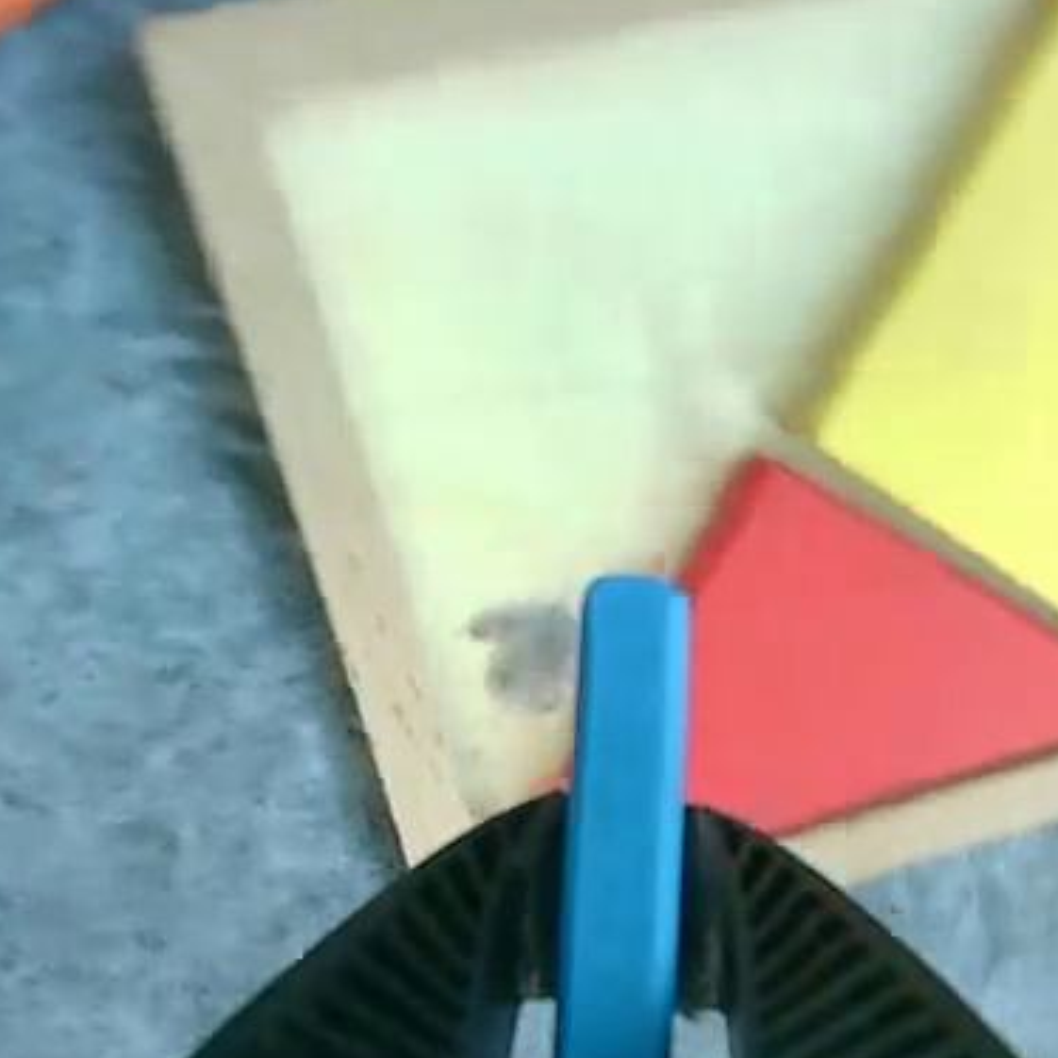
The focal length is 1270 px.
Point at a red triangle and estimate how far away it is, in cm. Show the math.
Location: (892, 666)
Edges: (813, 825), (961, 571)
Span in the image = √((961 - 813)² + (825 - 571)²) = 294 px
True span ≈ 4.1 cm
Distance = focal length × true span / span in the image = 1270 × 4.1 / 294 = 17.7 cm
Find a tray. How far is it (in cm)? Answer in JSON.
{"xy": [227, 173], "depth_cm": 14.1}
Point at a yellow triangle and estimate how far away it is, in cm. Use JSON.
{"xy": [1033, 400], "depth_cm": 16.9}
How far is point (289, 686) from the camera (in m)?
0.162
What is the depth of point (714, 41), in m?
0.154
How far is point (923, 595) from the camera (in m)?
0.173
